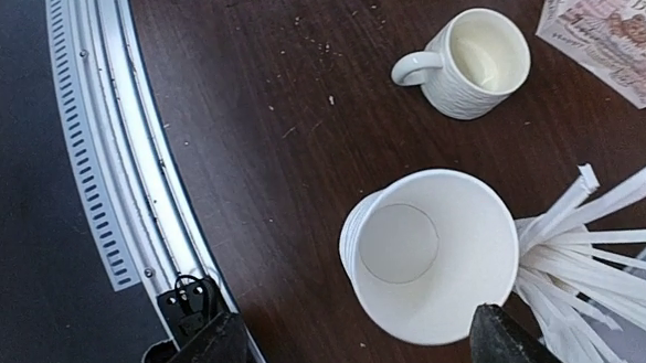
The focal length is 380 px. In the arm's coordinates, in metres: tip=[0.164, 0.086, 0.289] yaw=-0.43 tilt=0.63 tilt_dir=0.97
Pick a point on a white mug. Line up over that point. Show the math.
White mug: at (474, 63)
Where the gripper would land: (323, 239)
Offset right in the picture ≈ 0.173 m
Offset up in the picture ≈ 0.193 m
Picture right, in the arm's axes = (cos(yaw), sin(yaw)) = (cos(-0.43), sin(-0.43)) = (0.909, -0.417)
Picture up, in the arm's axes = (-sin(yaw), cos(yaw)) = (0.417, 0.909)
Move = offset right * picture right + offset up * picture up = 0.173 * (0.909, -0.417) + 0.193 * (0.417, 0.909) = (0.238, 0.103) m
Goal = tip + move = (0.164, 0.086) + (0.238, 0.103) = (0.402, 0.189) m
Distance to move = sqrt(0.238^2 + 0.103^2) = 0.259 m
Already lined up (within 0.02 m)? 0.259 >= 0.02, so no
